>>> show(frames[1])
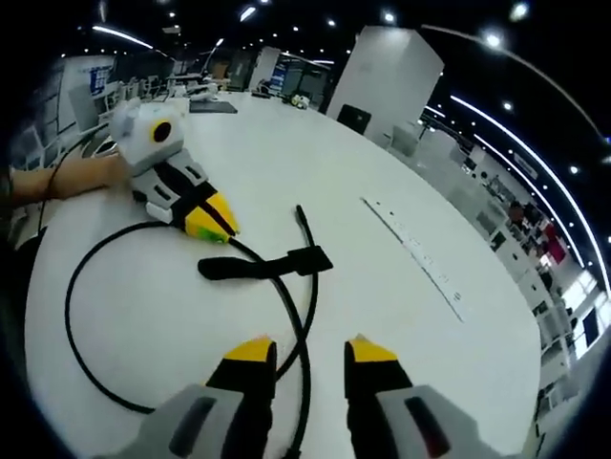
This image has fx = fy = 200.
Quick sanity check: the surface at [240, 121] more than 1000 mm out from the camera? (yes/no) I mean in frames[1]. no
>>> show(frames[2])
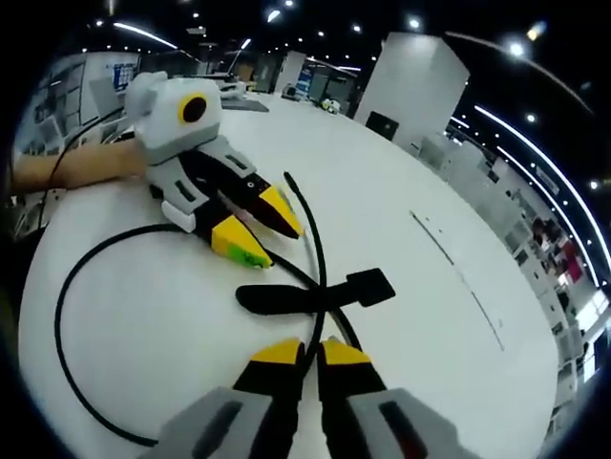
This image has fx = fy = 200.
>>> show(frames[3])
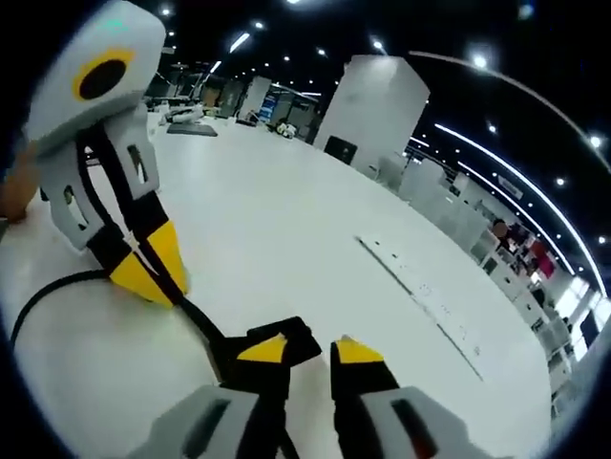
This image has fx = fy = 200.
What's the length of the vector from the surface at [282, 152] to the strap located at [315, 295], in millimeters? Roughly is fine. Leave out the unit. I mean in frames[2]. 292
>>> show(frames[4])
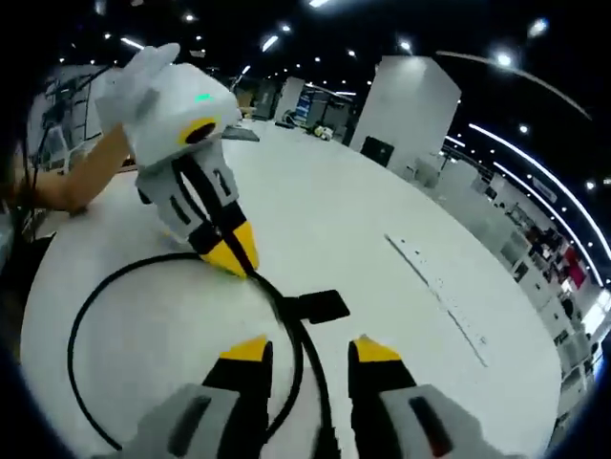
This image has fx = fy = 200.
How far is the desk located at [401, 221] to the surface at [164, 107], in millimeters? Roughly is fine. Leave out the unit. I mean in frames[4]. 482
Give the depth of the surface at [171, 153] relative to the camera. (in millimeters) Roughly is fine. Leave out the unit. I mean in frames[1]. 179
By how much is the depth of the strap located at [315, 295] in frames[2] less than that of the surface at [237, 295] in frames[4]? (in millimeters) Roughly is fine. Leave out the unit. 26
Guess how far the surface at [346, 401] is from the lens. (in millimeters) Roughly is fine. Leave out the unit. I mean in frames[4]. 120
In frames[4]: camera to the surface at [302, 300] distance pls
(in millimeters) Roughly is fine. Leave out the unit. 192
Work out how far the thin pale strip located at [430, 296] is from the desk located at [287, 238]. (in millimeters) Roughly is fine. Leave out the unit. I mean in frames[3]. 220
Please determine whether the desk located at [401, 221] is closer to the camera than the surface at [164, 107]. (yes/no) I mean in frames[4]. no
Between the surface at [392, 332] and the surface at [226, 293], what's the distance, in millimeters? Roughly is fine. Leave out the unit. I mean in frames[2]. 138
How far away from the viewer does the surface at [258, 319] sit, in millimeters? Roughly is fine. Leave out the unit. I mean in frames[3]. 136
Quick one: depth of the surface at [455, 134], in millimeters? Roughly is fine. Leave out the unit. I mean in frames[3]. 3153
